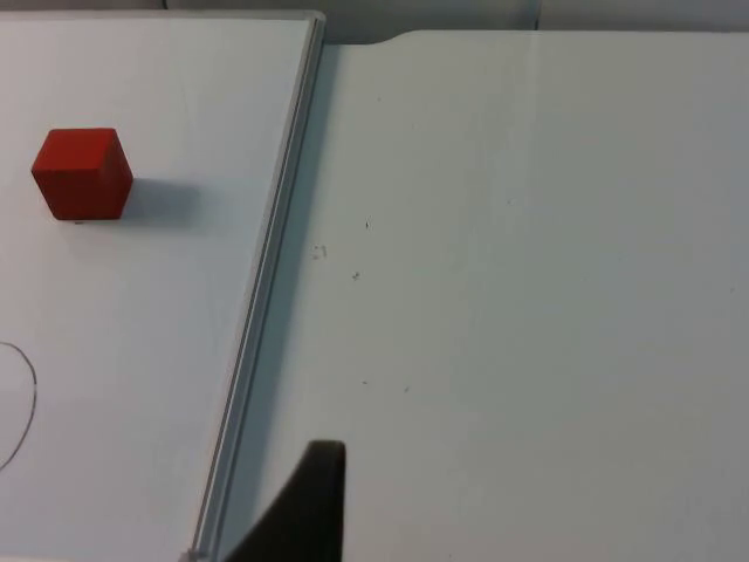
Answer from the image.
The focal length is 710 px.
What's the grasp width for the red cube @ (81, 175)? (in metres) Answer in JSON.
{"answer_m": 0.071}
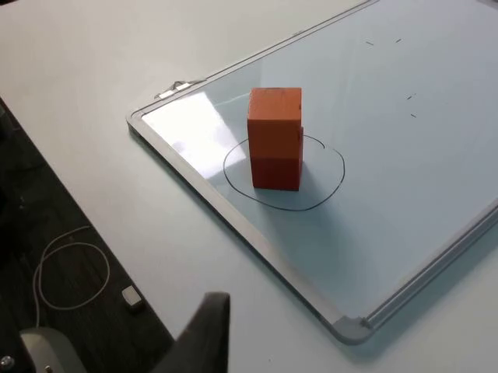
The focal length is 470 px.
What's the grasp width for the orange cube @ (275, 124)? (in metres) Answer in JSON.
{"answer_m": 0.051}
